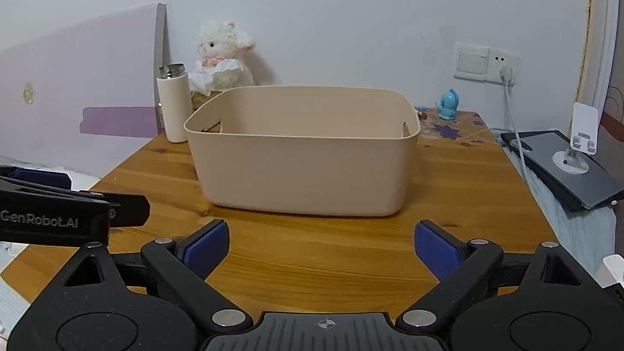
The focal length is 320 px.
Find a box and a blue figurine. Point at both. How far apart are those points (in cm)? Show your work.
Box: at (276, 148), depth: about 35.2 cm
Blue figurine: at (447, 106), depth: about 70.9 cm
Difference in the image plane: about 34.7 cm
Depth difference = 70.9 - 35.2 = 35.7 cm
Total distance = sqrt(difference in the image plane^2 + depth difference^2) = sqrt(34.7^2 + 35.7^2) = 49.8 cm
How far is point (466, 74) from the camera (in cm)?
74.6
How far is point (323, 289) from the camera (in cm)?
30.3
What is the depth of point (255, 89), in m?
0.53
